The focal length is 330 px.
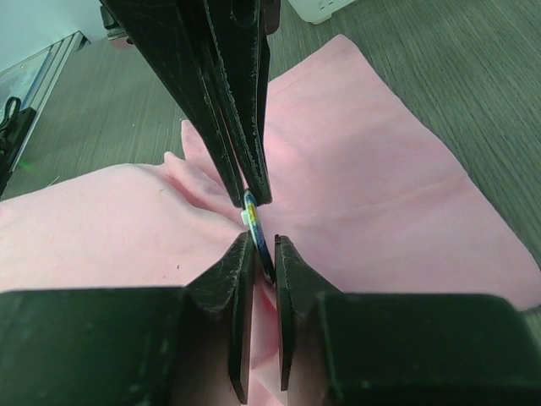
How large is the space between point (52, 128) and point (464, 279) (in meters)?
0.540

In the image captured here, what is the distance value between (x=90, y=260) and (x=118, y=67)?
0.325 meters

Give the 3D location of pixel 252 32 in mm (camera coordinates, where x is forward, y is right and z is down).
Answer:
(105, -6, -54)

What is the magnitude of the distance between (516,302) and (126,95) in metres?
0.460

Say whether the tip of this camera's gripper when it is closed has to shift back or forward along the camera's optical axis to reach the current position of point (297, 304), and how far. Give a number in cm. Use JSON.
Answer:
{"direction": "back", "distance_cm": 7.9}

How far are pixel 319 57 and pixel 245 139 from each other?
0.736ft

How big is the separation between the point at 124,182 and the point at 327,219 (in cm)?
22.3

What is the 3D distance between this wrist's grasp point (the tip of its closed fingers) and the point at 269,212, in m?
0.100

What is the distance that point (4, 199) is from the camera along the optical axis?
1.422 feet

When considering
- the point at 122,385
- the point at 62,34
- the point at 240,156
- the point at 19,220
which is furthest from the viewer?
the point at 62,34

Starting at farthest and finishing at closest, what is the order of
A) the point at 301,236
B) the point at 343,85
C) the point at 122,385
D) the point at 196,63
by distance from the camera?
the point at 343,85 > the point at 301,236 > the point at 196,63 > the point at 122,385

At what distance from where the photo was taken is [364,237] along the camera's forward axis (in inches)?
8.21

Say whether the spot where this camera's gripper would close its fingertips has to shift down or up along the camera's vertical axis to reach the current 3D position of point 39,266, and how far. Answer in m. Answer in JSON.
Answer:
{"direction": "down", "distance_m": 0.046}

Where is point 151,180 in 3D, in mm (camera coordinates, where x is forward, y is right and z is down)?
(317, -115, -21)

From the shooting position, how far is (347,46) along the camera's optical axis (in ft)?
0.998

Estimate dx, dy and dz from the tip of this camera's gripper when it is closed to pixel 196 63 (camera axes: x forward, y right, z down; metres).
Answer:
(-0.041, -0.022, -0.064)

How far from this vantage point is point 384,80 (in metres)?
0.270

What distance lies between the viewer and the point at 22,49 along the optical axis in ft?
2.211

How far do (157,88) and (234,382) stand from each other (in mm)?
406

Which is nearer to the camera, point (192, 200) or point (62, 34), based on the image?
point (192, 200)

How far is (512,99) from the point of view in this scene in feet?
0.715

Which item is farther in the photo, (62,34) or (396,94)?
(62,34)

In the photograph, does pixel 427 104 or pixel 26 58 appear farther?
pixel 26 58

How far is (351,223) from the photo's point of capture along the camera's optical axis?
0.218 m

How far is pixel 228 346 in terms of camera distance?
0.215 ft

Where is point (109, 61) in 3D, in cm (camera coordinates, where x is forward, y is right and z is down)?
(51.8, -25.6, -22.3)

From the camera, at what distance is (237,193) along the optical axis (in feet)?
0.472
